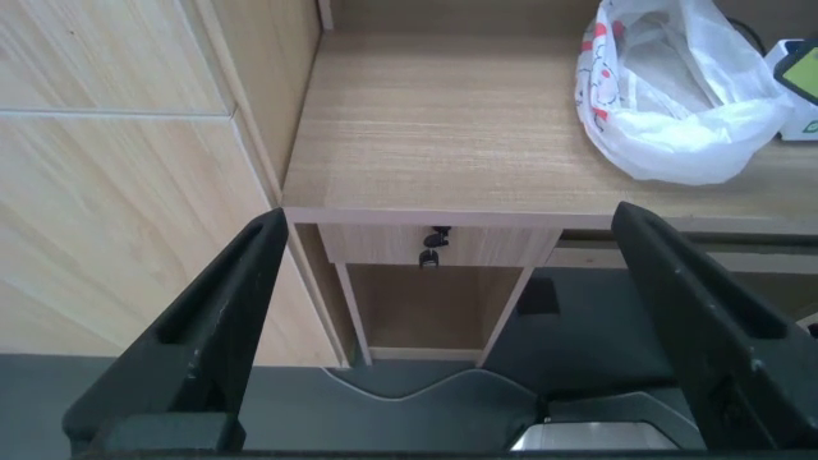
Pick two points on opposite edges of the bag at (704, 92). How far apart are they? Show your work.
Real size ~ 24.6 cm
Edges: (575, 92), (784, 92)
Apparent size = 784 - 575 = 209 px
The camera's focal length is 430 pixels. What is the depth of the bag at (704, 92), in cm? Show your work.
Distance = focal length * real size / apparent size = 430 * 24.6 / 209 = 50.6 cm
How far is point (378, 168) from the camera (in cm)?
47.9
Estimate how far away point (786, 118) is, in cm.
42.7
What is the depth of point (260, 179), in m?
0.431
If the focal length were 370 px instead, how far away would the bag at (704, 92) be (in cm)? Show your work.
Distance = focal length * real size / apparent size = 370 * 24.6 / 209 = 43.6 cm
